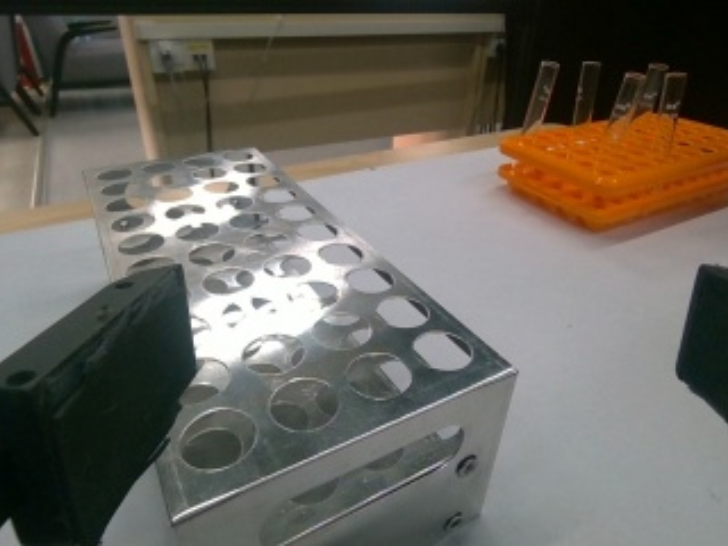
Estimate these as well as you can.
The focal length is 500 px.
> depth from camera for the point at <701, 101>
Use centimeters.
Its depth is about 112 centimeters.
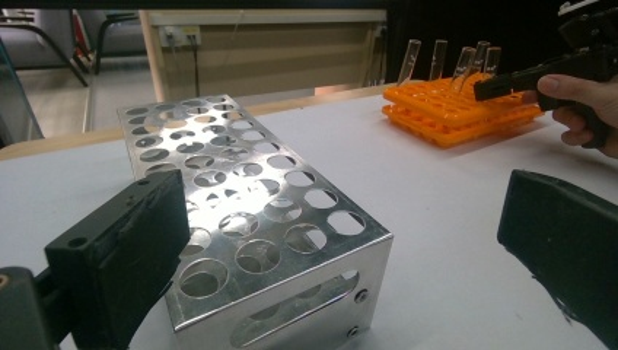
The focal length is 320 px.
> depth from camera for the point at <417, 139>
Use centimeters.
Its depth is about 43 centimeters.
